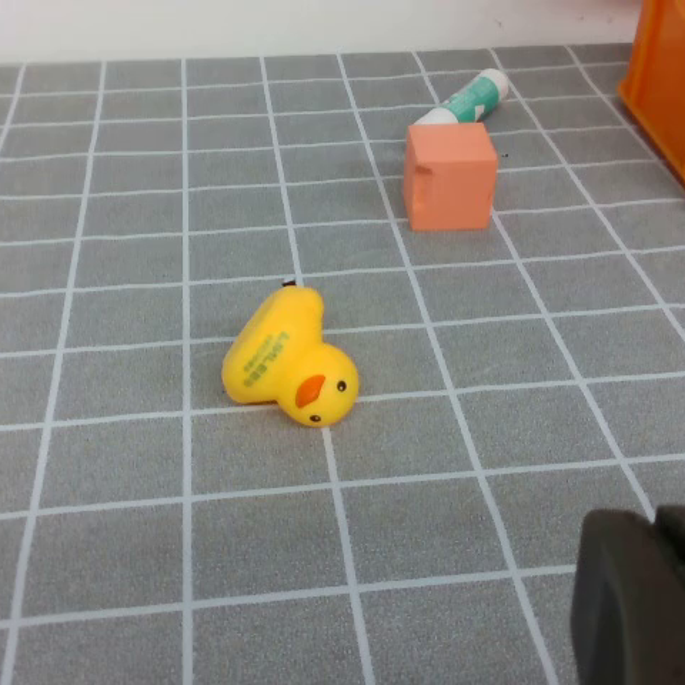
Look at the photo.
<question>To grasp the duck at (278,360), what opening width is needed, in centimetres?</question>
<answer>It's about 4.5 centimetres across.</answer>
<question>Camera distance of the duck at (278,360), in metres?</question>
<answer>Its depth is about 0.297 metres.</answer>
